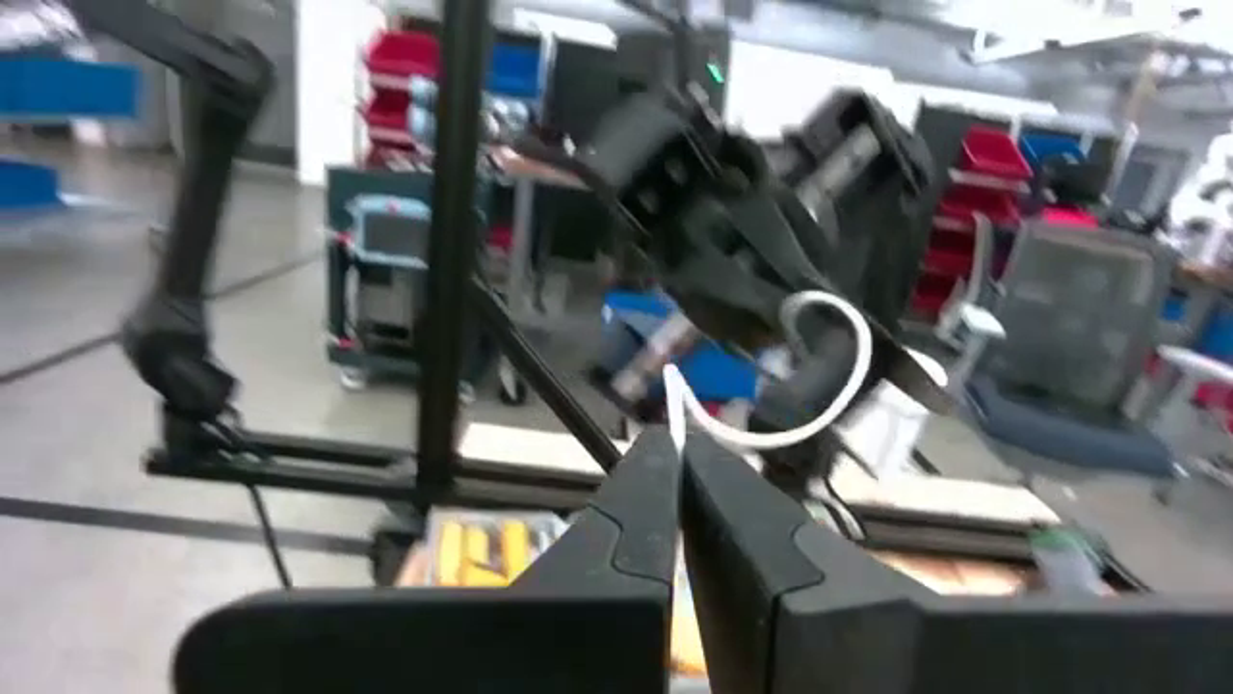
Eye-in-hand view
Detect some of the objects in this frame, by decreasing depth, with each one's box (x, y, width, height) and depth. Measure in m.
red storage bin: [909, 272, 50, 46]; 4.118 m
red storage bin: [925, 249, 48, 29]; 4.080 m
red storage bin: [938, 185, 81, 41]; 3.980 m
blue storage bin: [1019, 135, 68, 35]; 3.869 m
red storage bin: [360, 93, 52, 54]; 3.857 m
red storage bin: [959, 127, 74, 54]; 3.854 m
red storage bin: [364, 31, 77, 48]; 3.720 m
blue storage bin: [0, 160, 64, 52]; 3.182 m
blue storage bin: [0, 58, 139, 62]; 2.836 m
red storage bin: [487, 226, 25, 27]; 2.498 m
gray office chair: [965, 222, 210, 258]; 2.085 m
yellow object: [501, 520, 31, 62]; 0.554 m
yellow object: [435, 522, 29, 64]; 0.529 m

